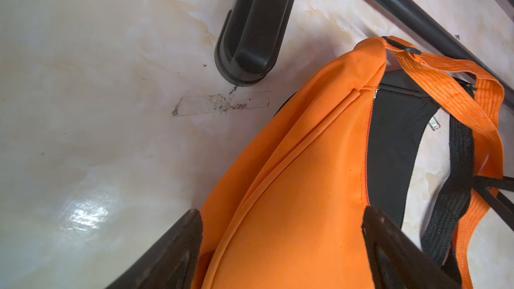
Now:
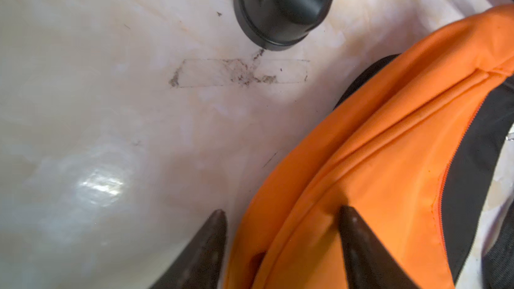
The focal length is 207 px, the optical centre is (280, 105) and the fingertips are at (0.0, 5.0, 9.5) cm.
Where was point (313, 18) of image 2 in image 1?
[263, 68]
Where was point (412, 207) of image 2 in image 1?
[342, 202]
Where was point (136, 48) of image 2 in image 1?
[149, 92]
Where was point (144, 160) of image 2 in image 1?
[155, 167]
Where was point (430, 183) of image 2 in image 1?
[354, 179]
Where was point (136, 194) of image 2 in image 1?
[149, 191]
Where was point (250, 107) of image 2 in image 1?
[228, 127]
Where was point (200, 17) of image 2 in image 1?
[192, 69]
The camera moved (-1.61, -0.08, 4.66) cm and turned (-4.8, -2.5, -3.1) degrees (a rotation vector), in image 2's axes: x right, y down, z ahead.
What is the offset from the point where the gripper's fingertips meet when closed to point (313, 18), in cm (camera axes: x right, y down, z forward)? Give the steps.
Match in image 1: (263, 68)
Lens distortion: small
Without the rotation = (263, 68) rotated by (4.8, 2.5, 3.1) degrees = (274, 49)
Shift in x = 274 - 313 = -39 px
Pixels from centre = 274 - 280 = -6 px
Depth = (focal length * move right - pixels from centre * move ahead) / shift = (207 * (-1.61) - (-6) * 4.66) / (-39) = (-333.27 - (-27.96)) / (-39) = -305.31 / (-39) = 7.8 cm
Right of the camera ~ 1.2 cm
Down from the camera ~ -3.1 cm
From the fingertips = (right, down, depth) - fingertips = (1.2, -3.1, 7.8) - (0.0, 5.0, 9.5) = (1.2, -8.1, -1.7) cm
Between the fingers? no
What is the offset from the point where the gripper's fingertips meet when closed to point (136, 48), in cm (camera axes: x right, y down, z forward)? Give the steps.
Match in image 1: (149, 92)
Lens distortion: small
Without the rotation = (149, 92) rotated by (4.8, 2.5, 3.1) degrees = (161, 68)
Shift in x = 161 - 136 = 25 px
Pixels from centre = 161 - 280 = -119 px
Depth = (focal length * move right - pixels from centre * move ahead) / shift = (207 * (-1.61) - (-119) * 4.66) / 25 = (-333.27 - (-554.54)) / 25 = 221.27 / 25 = 8.9 cm
Right of the camera = (x - centre x) * depth / focal length = (136 - 280) * 8.9 / 207 = -6.2 cm
Down from the camera = (y - centre y) * depth / focal length = (48 - 105) * 8.9 / 207 = -2.5 cm
From the fingertips = (right, down, depth) - fingertips = (-6.2, -2.5, 8.9) - (0.0, 5.0, 9.5) = (-6.2, -7.5, -0.6) cm
Between the fingers? no
